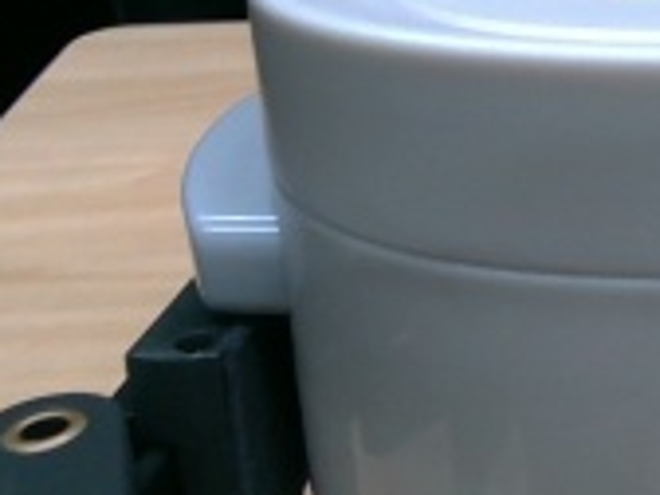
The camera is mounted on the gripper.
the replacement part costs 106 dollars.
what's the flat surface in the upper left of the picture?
a light wooden tabletop

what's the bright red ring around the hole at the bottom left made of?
it's not red, it's a brass-coloured ring

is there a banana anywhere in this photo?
no, there's no banana in view.

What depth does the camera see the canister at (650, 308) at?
5.6cm

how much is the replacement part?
106 dollars

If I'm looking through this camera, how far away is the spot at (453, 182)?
5.7cm

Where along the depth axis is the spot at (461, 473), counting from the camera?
6.8cm

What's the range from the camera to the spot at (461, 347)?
6.3cm

